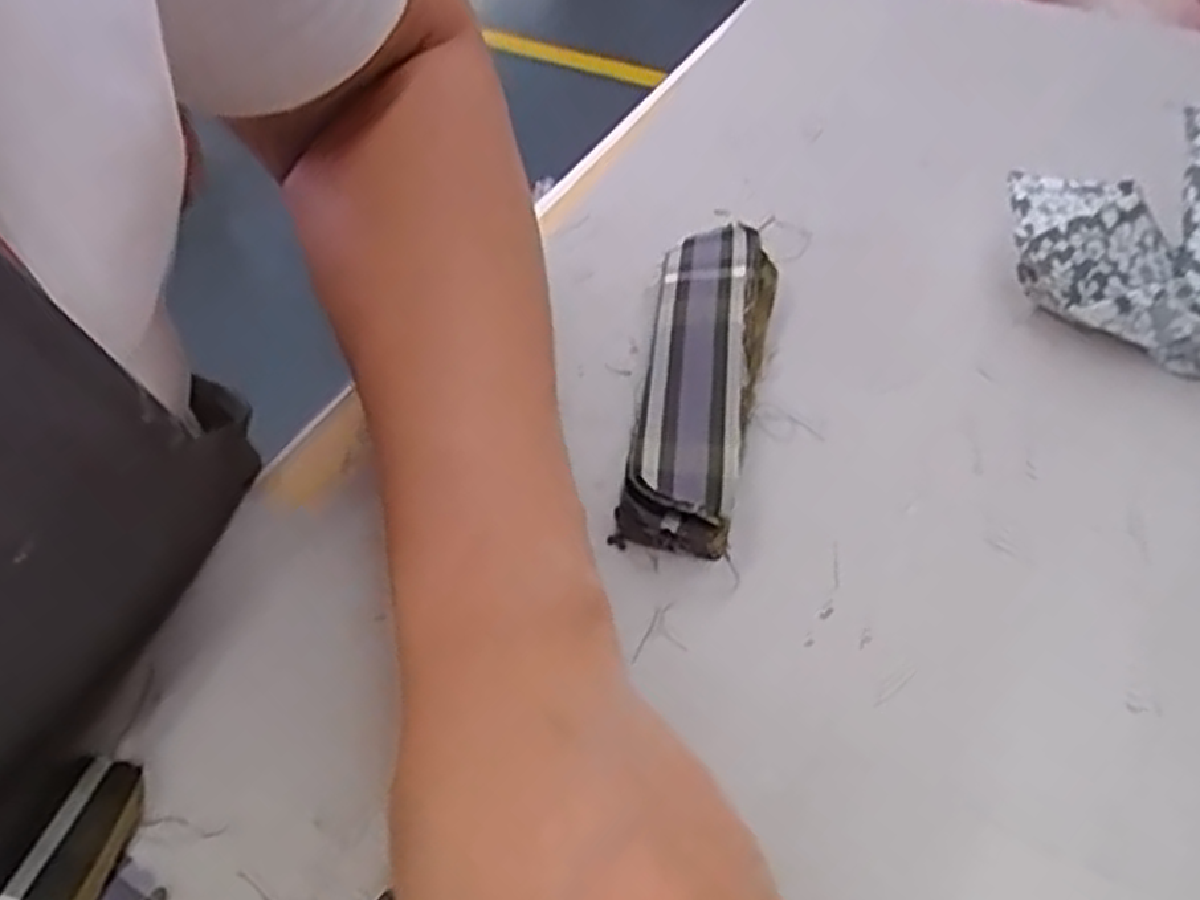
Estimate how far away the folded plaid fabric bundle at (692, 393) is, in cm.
36.9
